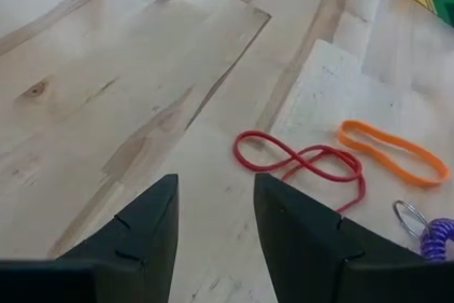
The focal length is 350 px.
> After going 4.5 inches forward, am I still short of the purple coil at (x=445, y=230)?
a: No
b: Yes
a
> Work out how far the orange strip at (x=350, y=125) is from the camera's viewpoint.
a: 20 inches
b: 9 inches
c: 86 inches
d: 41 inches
b
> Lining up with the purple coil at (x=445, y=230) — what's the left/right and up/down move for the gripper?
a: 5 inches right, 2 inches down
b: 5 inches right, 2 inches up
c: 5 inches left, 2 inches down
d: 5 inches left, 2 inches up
a
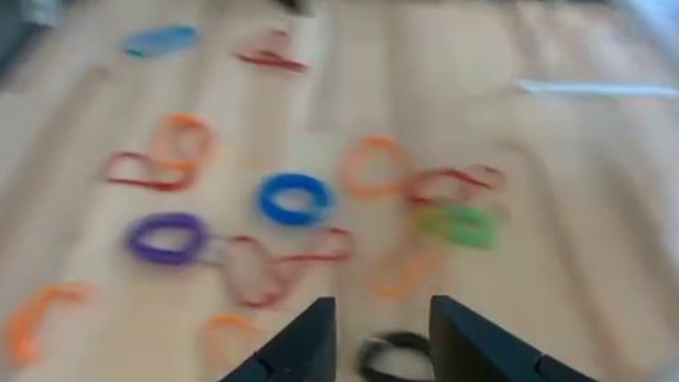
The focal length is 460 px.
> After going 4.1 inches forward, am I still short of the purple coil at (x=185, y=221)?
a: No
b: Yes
b
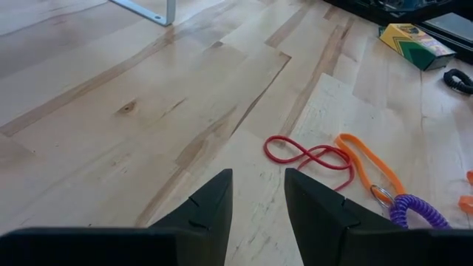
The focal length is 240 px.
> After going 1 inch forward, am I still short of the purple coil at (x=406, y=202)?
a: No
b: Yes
b
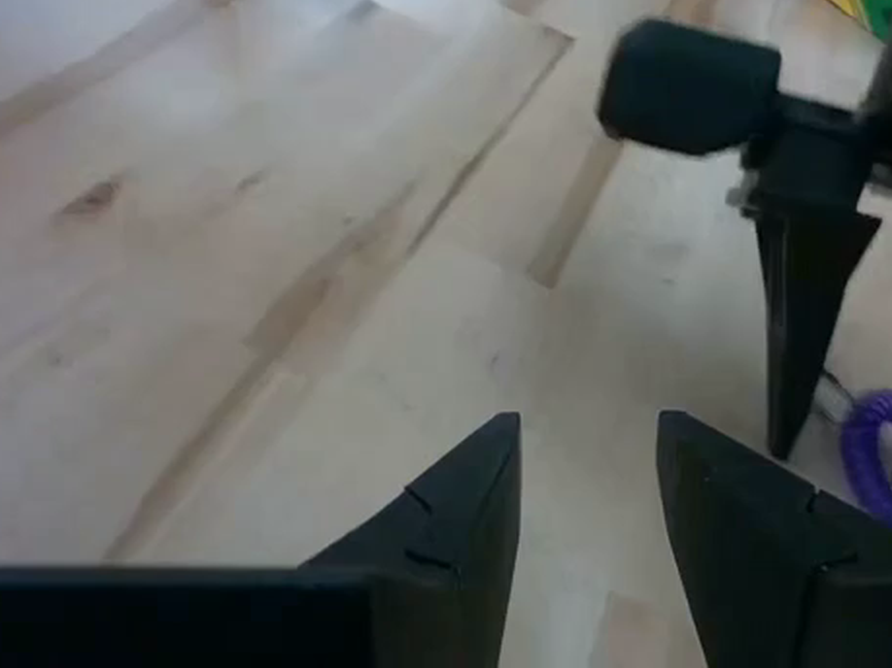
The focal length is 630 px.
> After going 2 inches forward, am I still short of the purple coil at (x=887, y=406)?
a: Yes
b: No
a
